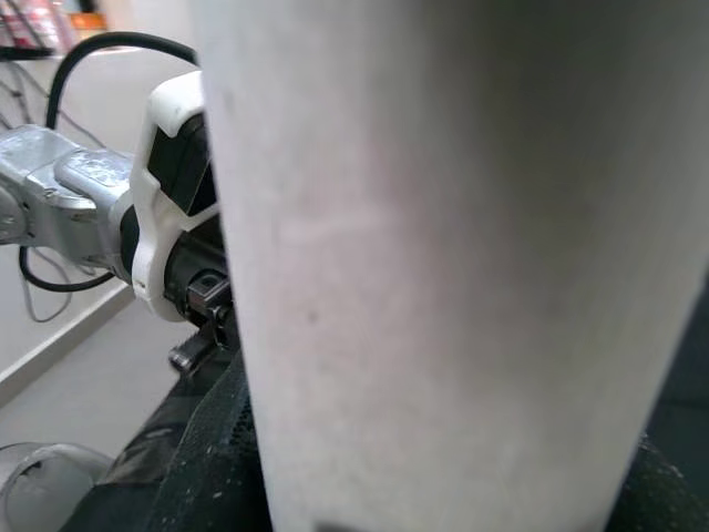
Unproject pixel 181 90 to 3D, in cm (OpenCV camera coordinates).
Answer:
(-5.1, -5.1, 13.1)

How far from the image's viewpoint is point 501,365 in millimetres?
49

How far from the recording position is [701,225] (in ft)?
0.151

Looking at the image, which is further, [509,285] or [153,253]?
[153,253]

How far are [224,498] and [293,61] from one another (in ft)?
0.175

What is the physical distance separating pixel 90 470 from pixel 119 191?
255 millimetres

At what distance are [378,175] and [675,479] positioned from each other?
64 millimetres

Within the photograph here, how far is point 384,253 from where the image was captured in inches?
1.81

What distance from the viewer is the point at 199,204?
15.9 centimetres

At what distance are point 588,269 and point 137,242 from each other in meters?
0.188

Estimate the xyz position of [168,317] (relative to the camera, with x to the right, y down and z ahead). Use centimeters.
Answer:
(-7.8, 2.3, 18.6)

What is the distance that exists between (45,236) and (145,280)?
0.286 feet

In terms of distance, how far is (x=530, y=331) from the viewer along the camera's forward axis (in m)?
0.048

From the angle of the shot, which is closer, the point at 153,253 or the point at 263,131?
the point at 263,131

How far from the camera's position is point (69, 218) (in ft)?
0.674

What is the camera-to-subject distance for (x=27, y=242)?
0.764 ft

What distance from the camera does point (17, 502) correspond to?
0.305 m

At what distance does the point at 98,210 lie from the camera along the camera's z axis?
0.200 meters

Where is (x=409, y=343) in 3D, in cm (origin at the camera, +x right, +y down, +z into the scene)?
(0.6, 0.9, 4.9)
